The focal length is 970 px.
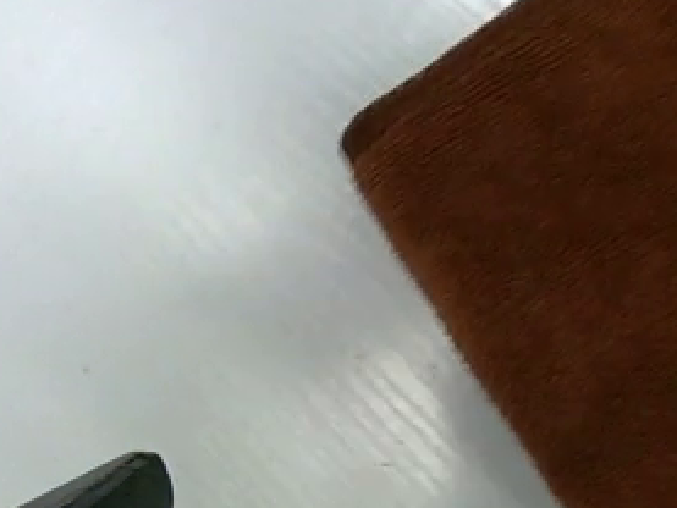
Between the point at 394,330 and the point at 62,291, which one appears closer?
the point at 394,330

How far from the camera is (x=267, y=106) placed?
0.746ft

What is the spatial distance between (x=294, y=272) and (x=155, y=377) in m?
0.04

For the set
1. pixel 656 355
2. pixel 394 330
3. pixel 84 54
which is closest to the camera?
pixel 656 355

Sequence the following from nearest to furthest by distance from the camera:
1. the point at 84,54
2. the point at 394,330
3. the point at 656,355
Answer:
the point at 656,355, the point at 394,330, the point at 84,54

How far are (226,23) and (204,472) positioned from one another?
0.10 metres

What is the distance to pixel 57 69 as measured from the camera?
250 millimetres

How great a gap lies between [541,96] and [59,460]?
14.8 centimetres

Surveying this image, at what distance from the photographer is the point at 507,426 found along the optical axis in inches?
7.91

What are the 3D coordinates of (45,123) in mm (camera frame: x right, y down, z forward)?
(-70, -31, 252)

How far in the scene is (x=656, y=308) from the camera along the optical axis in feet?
0.60

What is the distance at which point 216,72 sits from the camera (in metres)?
0.23

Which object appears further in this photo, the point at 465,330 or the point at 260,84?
the point at 260,84

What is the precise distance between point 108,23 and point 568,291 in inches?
5.08

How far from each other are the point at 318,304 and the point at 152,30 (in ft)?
0.25

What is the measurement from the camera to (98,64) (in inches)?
9.67

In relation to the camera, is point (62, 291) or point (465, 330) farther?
point (62, 291)

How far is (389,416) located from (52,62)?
120 millimetres

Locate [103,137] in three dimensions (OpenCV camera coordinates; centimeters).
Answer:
(-5.5, -2.7, 24.5)

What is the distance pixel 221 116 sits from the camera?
0.762 ft

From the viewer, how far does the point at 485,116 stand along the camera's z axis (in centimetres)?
20.0

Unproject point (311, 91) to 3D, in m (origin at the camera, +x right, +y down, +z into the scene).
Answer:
(-0.005, -0.036, 0.223)

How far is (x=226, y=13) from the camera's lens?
0.23m
